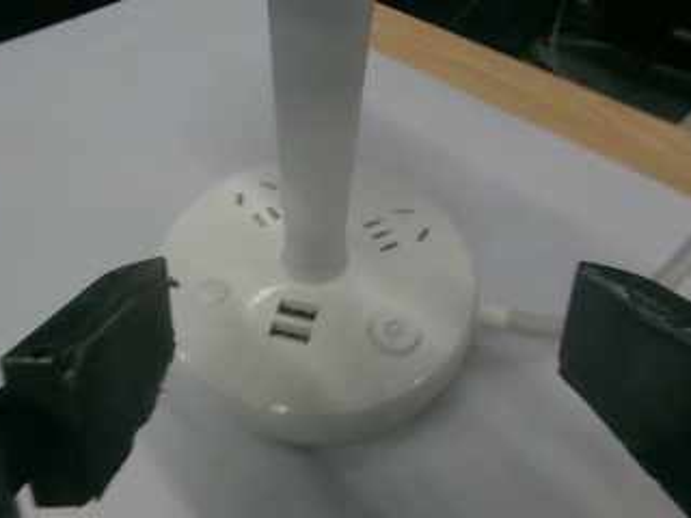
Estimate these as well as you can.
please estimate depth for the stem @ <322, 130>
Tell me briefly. 11.6 cm.
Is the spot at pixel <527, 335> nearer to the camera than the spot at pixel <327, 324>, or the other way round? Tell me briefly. The spot at pixel <327, 324>, I think.
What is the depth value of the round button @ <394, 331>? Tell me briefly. Roughly 15.1 cm from the viewpoint.
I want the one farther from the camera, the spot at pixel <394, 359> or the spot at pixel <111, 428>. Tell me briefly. The spot at pixel <394, 359>, I'd say.
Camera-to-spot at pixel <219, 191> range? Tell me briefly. Maybe 18.8 cm.
